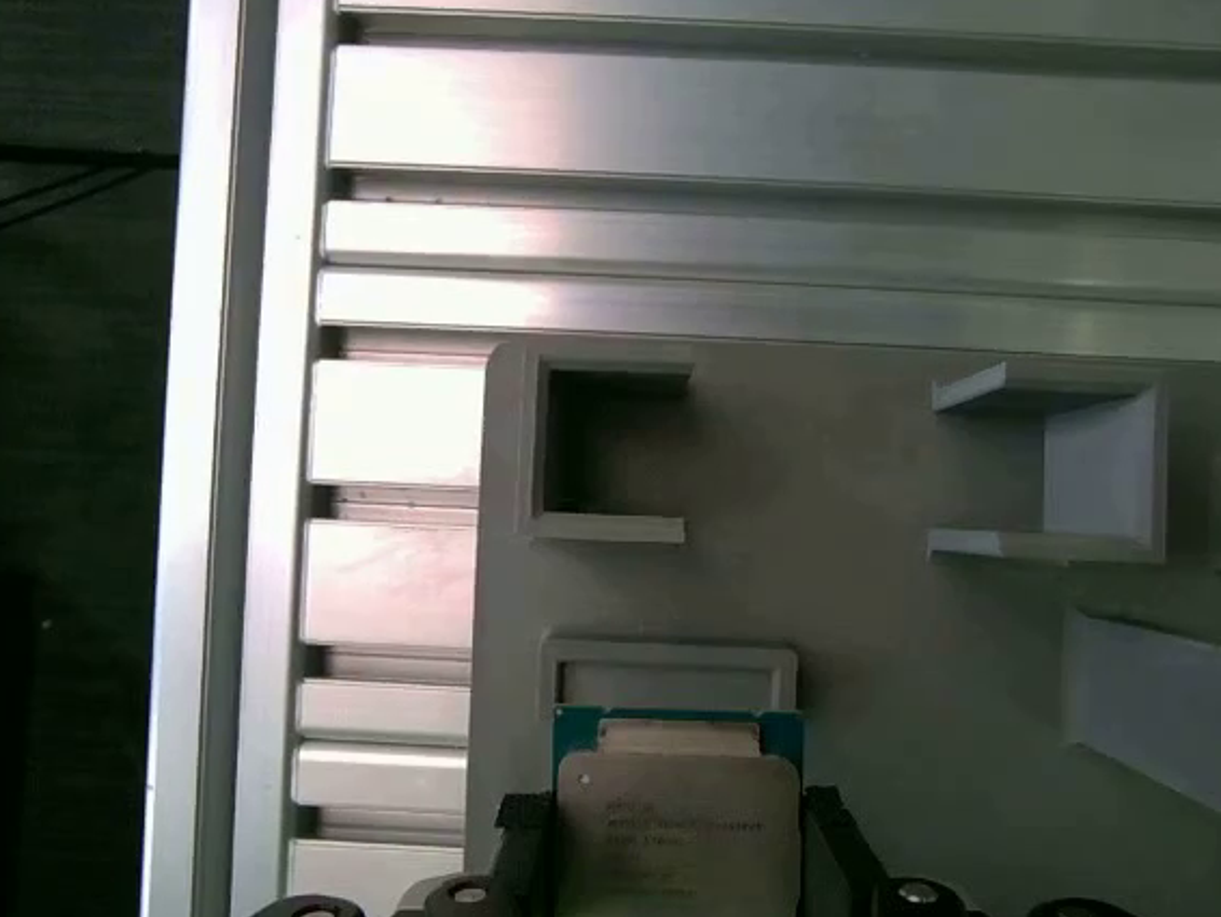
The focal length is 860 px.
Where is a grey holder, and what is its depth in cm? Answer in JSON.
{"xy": [1099, 417], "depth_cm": 18.1}
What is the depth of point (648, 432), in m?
0.206
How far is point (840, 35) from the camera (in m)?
0.214
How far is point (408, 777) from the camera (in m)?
0.212
